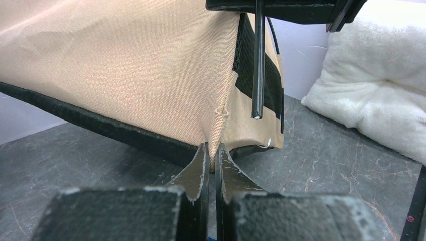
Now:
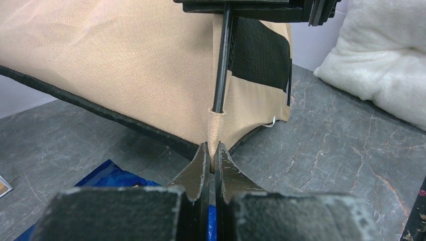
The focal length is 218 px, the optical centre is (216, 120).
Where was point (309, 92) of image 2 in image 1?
[298, 120]
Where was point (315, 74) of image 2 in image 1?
[302, 102]
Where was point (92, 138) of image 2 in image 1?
[84, 167]
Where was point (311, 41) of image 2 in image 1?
[297, 72]
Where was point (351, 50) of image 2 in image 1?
[334, 81]
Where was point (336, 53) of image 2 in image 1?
[320, 84]
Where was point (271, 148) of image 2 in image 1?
[262, 176]
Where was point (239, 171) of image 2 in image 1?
on the gripper
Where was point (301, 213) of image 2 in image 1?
on the gripper
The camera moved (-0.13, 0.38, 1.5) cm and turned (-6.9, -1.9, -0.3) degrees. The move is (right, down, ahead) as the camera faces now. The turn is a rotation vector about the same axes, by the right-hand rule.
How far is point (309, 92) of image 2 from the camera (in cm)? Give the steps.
In image 1: (298, 120)
Lens distortion: small
Without the rotation = (298, 120) rotated by (6.9, 1.9, 0.3) degrees = (307, 94)
Parallax in x = 307 - 309 = -2 px, too small to triangulate
Depth ≈ 58.9 cm
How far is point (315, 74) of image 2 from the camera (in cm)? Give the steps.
In image 1: (302, 102)
Lens distortion: small
Without the rotation = (302, 102) rotated by (6.9, 1.9, 0.3) degrees = (312, 75)
Parallax in x = 312 - 315 = -3 px, too small to triangulate
Depth ≈ 65.4 cm
